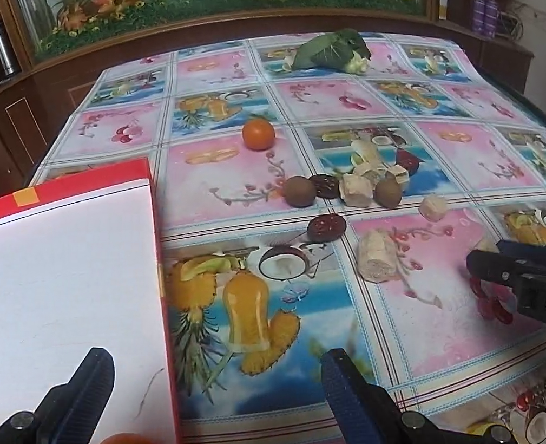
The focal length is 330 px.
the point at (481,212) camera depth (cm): 26.1
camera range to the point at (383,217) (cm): 25.6
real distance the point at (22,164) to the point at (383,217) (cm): 154.8
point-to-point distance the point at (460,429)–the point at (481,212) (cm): 19.2
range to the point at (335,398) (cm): 9.7
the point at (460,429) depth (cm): 13.6
